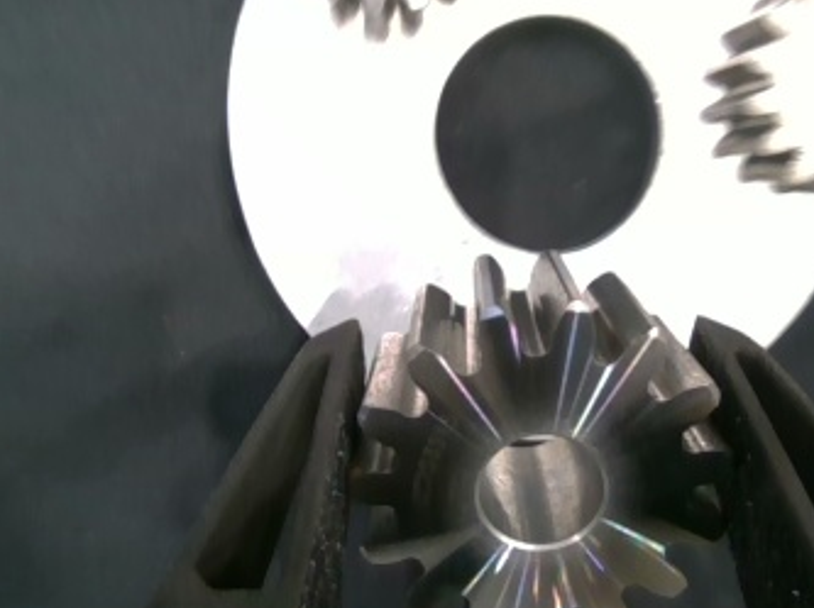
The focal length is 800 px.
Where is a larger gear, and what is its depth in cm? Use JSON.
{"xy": [541, 401], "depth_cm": 10.2}
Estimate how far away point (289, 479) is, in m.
0.091
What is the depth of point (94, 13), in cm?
16.7
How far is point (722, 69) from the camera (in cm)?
16.1
